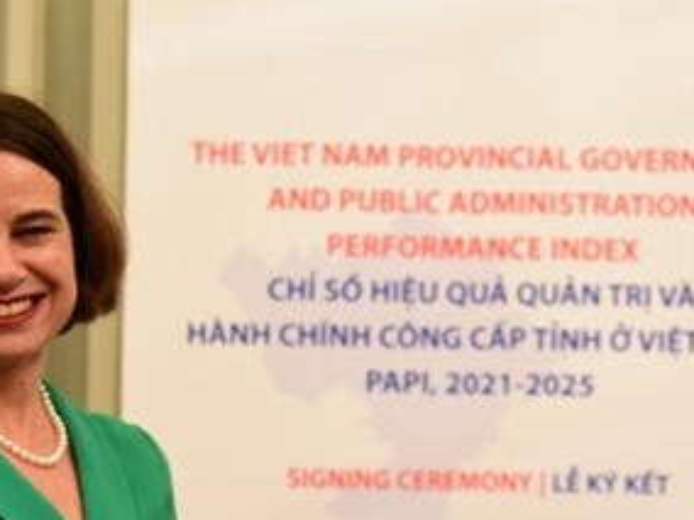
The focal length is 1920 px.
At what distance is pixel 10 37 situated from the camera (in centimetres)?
384

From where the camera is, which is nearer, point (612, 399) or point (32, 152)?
point (32, 152)

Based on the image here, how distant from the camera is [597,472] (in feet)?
11.2

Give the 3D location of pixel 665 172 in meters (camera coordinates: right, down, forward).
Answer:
(0.57, -0.16, 3.42)

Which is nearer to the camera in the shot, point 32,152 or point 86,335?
point 32,152

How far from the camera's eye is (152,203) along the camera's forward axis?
138 inches

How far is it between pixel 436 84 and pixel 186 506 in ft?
2.89

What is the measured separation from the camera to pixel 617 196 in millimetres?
3431

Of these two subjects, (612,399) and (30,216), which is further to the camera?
(612,399)

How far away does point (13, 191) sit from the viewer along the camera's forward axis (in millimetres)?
2360

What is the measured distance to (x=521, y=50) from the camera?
11.4ft

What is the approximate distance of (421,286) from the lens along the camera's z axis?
3449mm

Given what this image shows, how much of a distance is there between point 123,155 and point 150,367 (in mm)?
558

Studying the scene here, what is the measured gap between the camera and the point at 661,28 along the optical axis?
11.3 feet

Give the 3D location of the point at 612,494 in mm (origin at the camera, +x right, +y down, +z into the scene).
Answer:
(472, 418, 3398)

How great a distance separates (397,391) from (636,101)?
68cm

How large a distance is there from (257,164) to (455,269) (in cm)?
40

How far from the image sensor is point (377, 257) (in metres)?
3.46

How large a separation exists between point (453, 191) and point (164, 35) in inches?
23.2

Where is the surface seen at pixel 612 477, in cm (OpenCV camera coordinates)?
(47, 39, 340)

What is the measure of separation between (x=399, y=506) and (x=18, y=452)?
3.92ft
